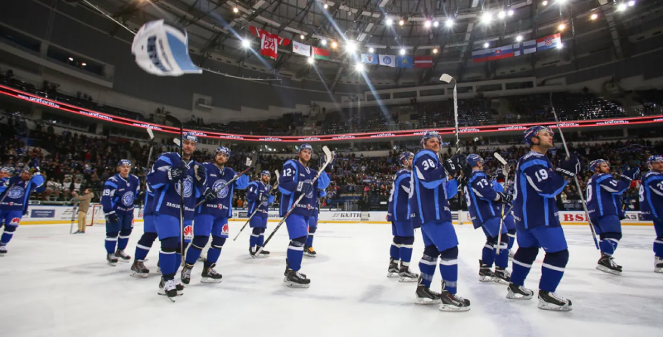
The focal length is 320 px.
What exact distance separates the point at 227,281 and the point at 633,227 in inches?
659

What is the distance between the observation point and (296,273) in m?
4.19

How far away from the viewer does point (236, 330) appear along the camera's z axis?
2629 millimetres

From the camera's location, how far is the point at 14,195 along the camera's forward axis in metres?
6.91

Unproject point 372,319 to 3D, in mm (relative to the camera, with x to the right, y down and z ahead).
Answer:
(368, 1372, 2924)

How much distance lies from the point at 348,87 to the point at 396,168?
1501 cm

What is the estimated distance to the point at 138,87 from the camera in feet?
92.3

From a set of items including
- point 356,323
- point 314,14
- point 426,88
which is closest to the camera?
point 356,323

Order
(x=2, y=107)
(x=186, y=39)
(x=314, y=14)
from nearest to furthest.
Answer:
(x=186, y=39) < (x=2, y=107) < (x=314, y=14)

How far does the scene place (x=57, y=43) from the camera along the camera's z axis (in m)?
23.0

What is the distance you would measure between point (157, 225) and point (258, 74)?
3347 cm

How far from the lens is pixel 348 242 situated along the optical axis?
921cm

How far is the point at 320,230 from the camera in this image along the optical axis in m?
13.9

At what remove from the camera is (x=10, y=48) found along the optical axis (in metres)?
20.3

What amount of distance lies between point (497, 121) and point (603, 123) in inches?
305

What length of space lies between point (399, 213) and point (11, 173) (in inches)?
364

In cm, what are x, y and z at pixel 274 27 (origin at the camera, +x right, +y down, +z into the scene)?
(-525, -1294, 2966)

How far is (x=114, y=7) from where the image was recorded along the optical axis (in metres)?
25.1

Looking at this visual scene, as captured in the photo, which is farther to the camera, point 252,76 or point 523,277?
point 252,76

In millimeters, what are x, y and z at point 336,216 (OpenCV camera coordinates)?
(259, 2741, 18500)

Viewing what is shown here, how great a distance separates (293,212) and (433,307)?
203 centimetres

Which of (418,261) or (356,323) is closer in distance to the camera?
(356,323)

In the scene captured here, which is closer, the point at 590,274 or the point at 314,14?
the point at 590,274
